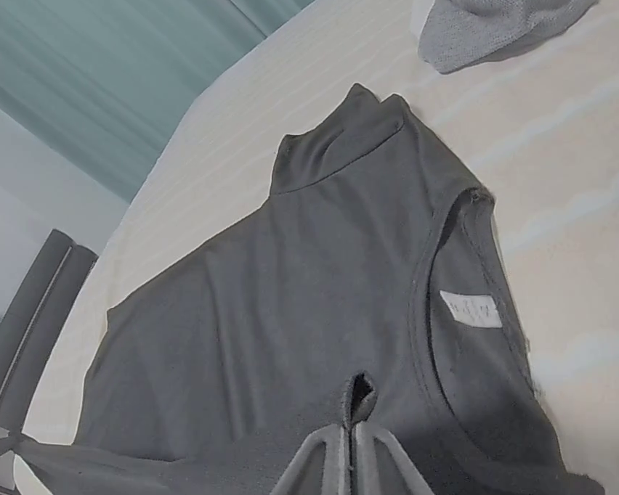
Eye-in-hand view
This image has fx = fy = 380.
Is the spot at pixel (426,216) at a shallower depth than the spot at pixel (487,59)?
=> Yes.
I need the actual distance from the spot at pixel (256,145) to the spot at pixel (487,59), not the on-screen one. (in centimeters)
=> 37.5
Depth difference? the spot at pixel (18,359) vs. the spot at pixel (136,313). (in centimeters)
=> 124.8
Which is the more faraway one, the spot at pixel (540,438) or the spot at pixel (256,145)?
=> spot at pixel (256,145)
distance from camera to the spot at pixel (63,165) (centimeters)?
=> 228.5
